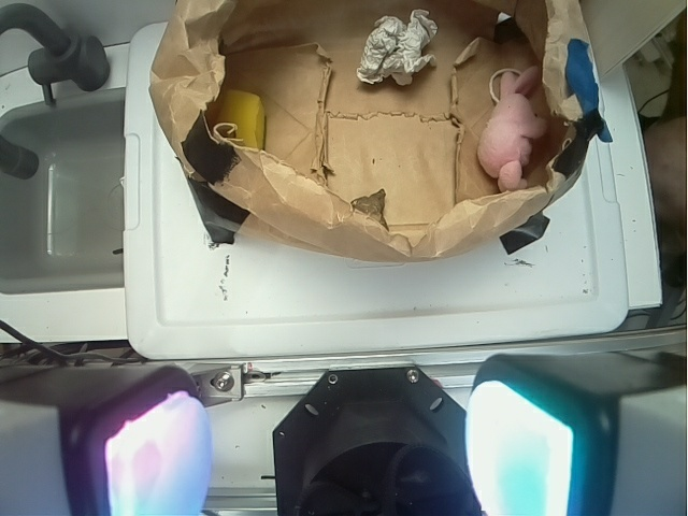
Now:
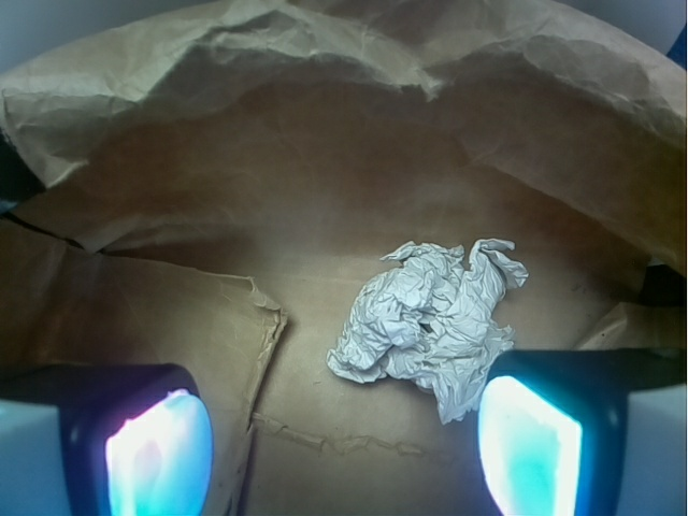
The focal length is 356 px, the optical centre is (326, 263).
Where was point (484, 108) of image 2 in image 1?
out of view
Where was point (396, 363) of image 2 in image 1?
[386, 63]
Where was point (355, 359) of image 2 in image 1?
[370, 68]
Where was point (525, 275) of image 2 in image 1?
[435, 28]
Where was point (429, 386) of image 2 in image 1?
[400, 64]
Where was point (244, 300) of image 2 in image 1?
[310, 60]
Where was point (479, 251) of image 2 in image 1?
[414, 16]
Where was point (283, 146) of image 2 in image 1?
out of view
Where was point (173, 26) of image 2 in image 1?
out of view
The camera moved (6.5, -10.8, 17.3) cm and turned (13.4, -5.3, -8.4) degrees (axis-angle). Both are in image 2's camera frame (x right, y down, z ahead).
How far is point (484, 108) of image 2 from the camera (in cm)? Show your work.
In image 1: out of view, so can't triangulate
Estimated depth ~ 8.9 cm
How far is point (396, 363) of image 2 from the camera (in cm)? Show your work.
In image 1: (386, 63)
Lens distortion: small
With the camera's turn undone = (386, 63) rotated by (-13.4, 5.3, 8.4) degrees = (434, 170)
Disparity in y = 170 - 363 = -193 px
Pixels from centre = 170 - 263 = -93 px
Depth = (focal length * move down - pixels from centre * move ahead) / disparity = (356 * (-10.8) - (-93) * 17.3) / (-193) = (-3844.8 - (-1608.9)) / (-193) = -2235.9 / (-193) = 11.6 cm
